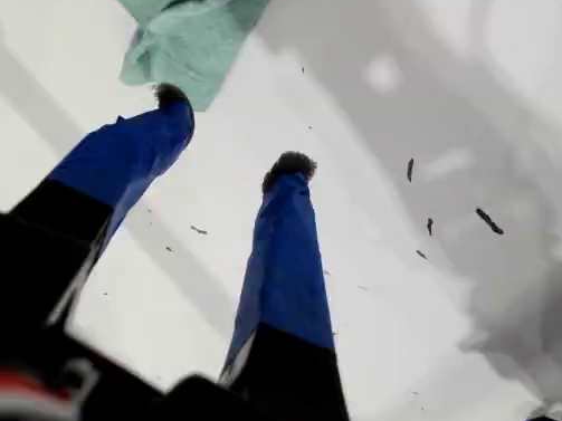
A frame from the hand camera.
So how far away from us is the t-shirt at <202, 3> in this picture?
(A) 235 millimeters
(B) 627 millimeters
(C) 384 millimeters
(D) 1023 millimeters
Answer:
A
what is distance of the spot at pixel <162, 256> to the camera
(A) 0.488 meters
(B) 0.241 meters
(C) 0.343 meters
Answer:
C
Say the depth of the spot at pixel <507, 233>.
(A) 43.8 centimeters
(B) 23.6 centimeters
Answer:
B
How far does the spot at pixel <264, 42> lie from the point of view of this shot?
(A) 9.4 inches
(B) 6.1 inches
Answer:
A
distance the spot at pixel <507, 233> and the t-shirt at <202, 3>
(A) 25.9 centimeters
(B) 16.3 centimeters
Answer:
B
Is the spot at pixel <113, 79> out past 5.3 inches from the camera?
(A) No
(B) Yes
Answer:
B
